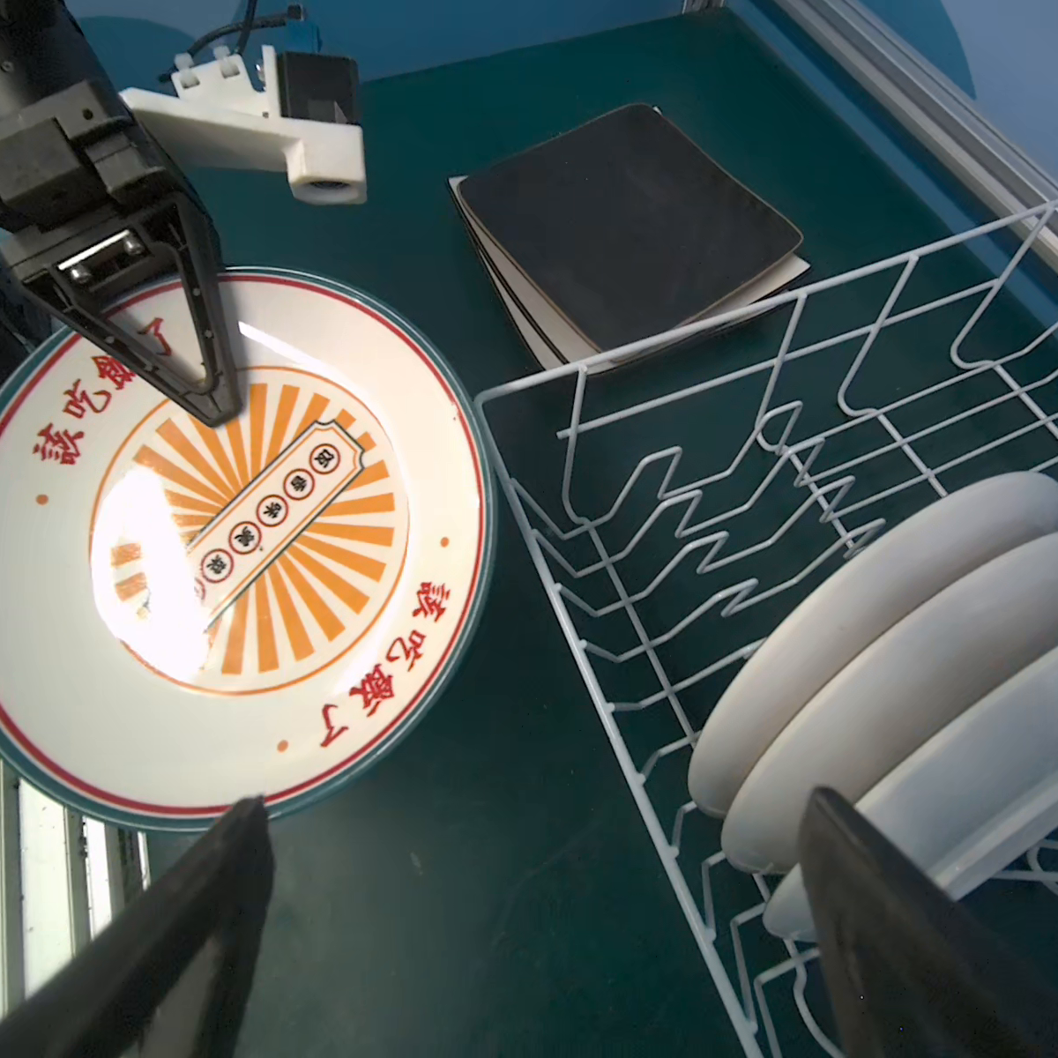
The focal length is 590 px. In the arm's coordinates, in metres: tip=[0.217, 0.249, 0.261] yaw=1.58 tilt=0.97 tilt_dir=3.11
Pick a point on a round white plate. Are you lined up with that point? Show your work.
Round white plate: at (210, 600)
Going straight down, the gripper lands at: (489, 826)
Error right in the picture ≈ -0.111 m
Error up in the picture ≈ 0.072 m
Picture right, in the arm's axes = (cos(yaw), sin(yaw)) = (cos(1.58), sin(1.58)) = (-0.009, 1.000)
Picture up, in the arm's axes = (-sin(yaw), cos(yaw)) = (-1.000, -0.009)
Move = error right × picture right + error up × picture up = -0.111 × (-0.009, 1.000) + 0.072 × (-1.000, -0.009) = (-0.071, -0.112) m
Goal = tip + move = (0.217, 0.249) + (-0.071, -0.112) = (0.146, 0.137) m
Length of the move = √((-0.071)² + (-0.112)²) = 0.133 m
Lined up (within 0.02 m)? 0.133 ≥ 0.02, so no
